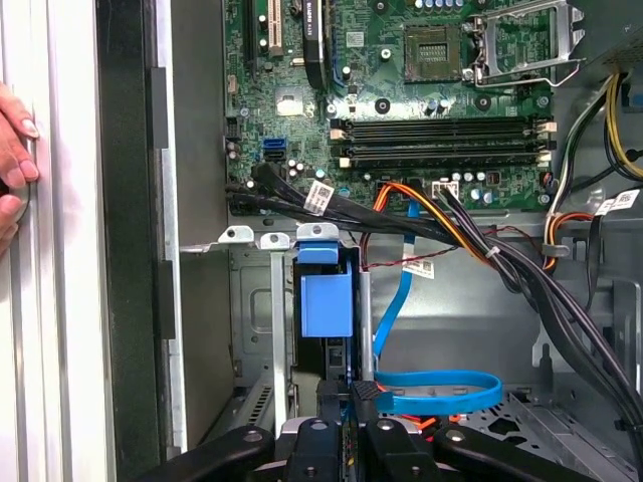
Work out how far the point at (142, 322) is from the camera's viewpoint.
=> About 0.155 m.
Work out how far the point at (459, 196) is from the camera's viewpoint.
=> About 0.297 m.
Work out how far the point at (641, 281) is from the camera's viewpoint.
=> About 0.212 m.
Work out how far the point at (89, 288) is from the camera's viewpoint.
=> About 0.337 m.
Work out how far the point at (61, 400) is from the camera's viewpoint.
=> About 0.341 m.
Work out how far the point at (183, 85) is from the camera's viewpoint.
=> About 0.202 m.
